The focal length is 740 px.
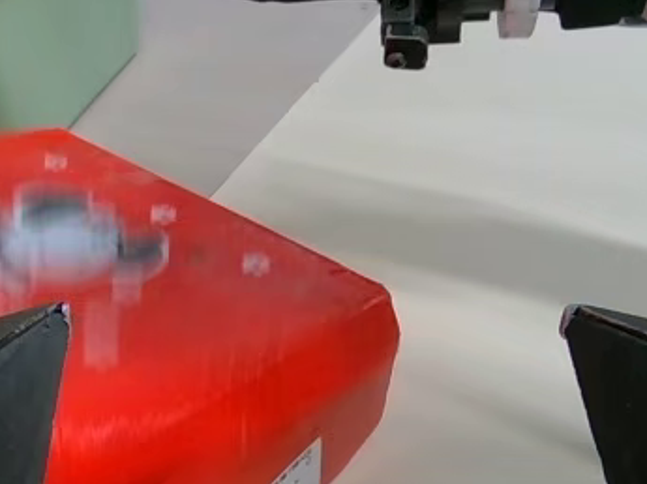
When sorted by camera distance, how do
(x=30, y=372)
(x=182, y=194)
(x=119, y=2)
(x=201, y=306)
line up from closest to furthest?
(x=30, y=372) → (x=201, y=306) → (x=182, y=194) → (x=119, y=2)

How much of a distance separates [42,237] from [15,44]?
226mm

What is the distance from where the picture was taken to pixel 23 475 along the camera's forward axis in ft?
0.26

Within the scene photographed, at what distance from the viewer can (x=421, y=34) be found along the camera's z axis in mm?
239

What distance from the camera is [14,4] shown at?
1.454ft

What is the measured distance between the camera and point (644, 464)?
0.278 feet

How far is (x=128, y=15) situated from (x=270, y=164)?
219 mm

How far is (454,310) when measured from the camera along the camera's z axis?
359mm

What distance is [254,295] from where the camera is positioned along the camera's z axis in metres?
0.26

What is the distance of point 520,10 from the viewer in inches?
9.32

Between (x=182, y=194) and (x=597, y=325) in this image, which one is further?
(x=182, y=194)

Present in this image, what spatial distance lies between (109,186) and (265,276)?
97 mm

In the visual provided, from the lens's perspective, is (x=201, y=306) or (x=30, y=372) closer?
(x=30, y=372)

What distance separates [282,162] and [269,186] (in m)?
0.03

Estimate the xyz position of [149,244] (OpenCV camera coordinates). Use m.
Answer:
(-0.068, 0.001, 0.280)

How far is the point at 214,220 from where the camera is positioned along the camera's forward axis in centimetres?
29.8

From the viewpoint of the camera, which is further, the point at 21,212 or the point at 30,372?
the point at 21,212

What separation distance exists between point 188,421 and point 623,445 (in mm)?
139

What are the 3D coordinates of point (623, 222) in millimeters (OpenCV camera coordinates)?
(161, -10, 413)

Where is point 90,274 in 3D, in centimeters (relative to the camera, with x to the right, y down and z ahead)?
(-8.4, 1.2, 26.0)

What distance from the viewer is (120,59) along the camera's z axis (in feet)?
1.96

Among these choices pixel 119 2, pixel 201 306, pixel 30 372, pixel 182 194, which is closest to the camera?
pixel 30 372

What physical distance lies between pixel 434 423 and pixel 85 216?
167 millimetres
